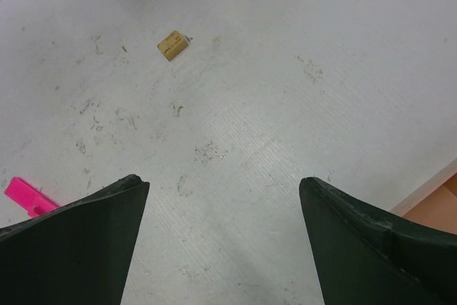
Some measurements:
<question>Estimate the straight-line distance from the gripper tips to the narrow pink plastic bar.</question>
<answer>Approximately 13.0 inches.</answer>
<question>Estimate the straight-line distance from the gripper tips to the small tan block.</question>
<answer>Approximately 10.0 inches.</answer>
